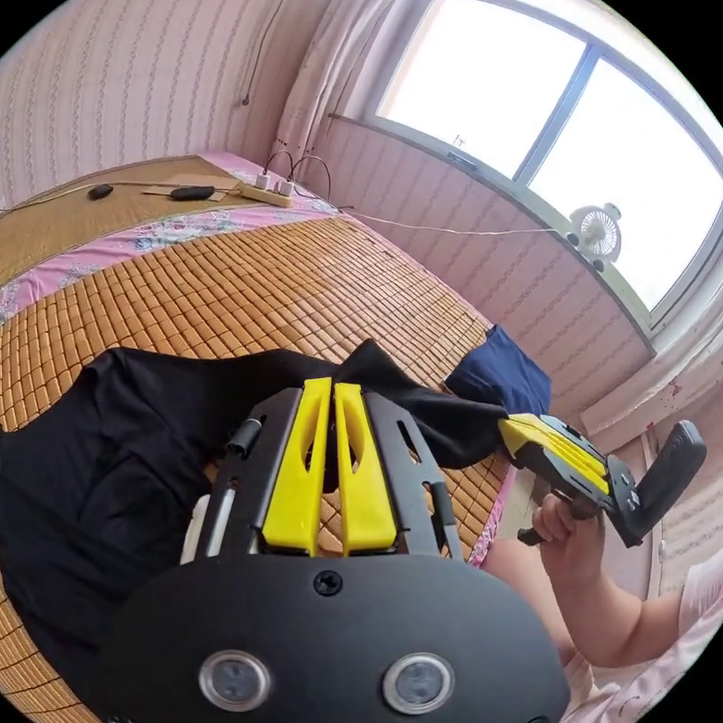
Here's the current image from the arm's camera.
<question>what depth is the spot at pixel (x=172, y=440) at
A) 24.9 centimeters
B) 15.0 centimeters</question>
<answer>A) 24.9 centimeters</answer>
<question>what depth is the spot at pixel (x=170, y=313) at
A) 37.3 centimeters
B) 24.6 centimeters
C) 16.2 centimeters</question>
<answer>A) 37.3 centimeters</answer>
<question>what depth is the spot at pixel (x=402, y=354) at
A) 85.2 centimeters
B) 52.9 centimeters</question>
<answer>B) 52.9 centimeters</answer>
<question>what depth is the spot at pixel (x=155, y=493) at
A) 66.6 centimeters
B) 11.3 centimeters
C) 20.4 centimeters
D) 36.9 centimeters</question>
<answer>C) 20.4 centimeters</answer>
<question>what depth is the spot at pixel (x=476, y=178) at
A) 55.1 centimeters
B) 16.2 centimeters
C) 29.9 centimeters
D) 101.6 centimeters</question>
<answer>D) 101.6 centimeters</answer>
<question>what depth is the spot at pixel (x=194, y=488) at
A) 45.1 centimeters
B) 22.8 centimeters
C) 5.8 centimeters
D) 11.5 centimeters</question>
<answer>B) 22.8 centimeters</answer>
